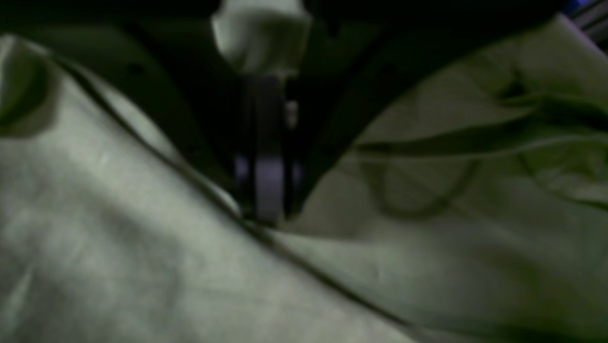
- How much distance separates the camera from the point at (586, 283), in inches?
- It's roughly 6.3 inches from the lens.
- Estimate the distance between the camera and the point at (495, 177). Use inches.
- It's 6.8 inches away.
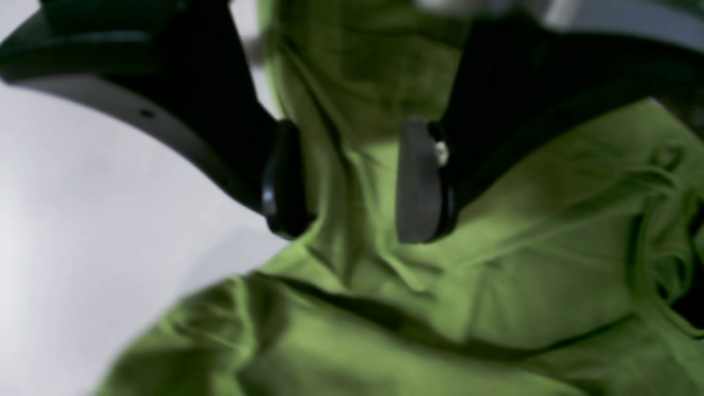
- How much distance separates the camera from the point at (105, 156), in inches?
- It's roughly 4.3 inches from the lens.
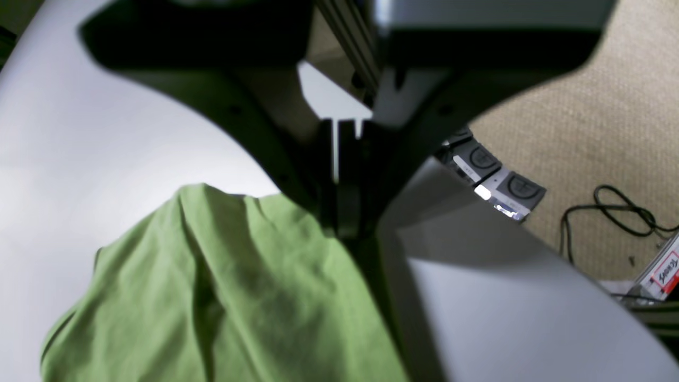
- How much distance separates the camera from the point at (194, 209), in inches?
- It's roughly 6.2 inches from the lens.
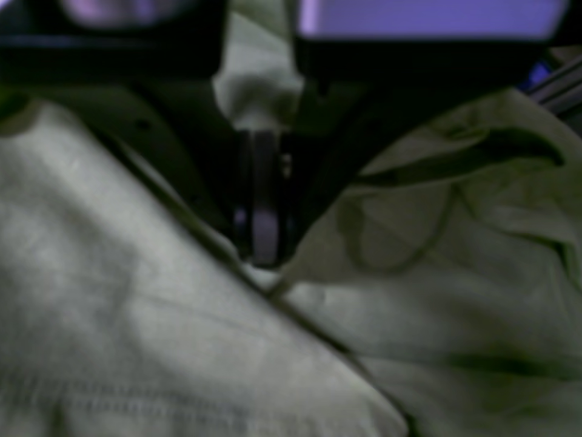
- How much distance separates the camera from the point at (553, 106), in inches?
- It's roughly 11.1 inches from the lens.
